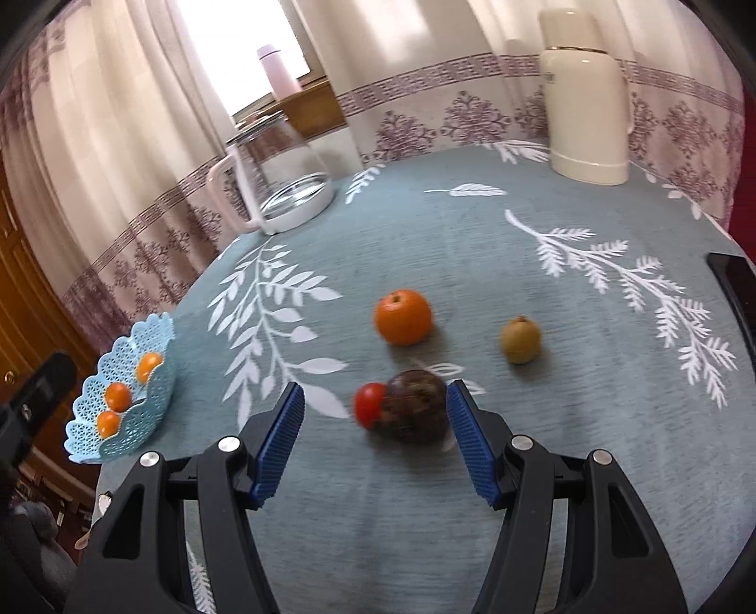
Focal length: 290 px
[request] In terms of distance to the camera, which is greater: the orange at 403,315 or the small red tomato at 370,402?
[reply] the orange
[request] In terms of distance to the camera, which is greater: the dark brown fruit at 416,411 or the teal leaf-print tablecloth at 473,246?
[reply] the teal leaf-print tablecloth
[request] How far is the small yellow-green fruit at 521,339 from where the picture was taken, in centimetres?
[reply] around 15.3 centimetres
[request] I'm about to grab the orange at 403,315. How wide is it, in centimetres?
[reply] around 4.0 centimetres
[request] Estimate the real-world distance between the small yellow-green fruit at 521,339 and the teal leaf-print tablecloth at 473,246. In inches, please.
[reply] around 5.0 inches
